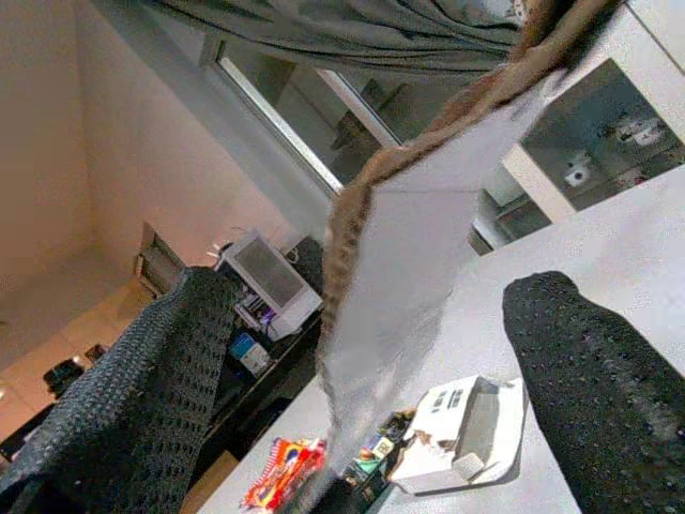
> Could you estimate how much farther the surface at [426, 47] is from the camera than the surface at [447, 435]?
92.8 cm.
> In terms of distance from the camera, does the surface at [158, 478] exceed the surface at [497, 425]?
No.
> Where along the depth axis is the surface at [513, 439], counting from the camera?
33.3 cm.
> Work out how far the surface at [611, 327] is from the camera's viewpoint.
7.2 cm.
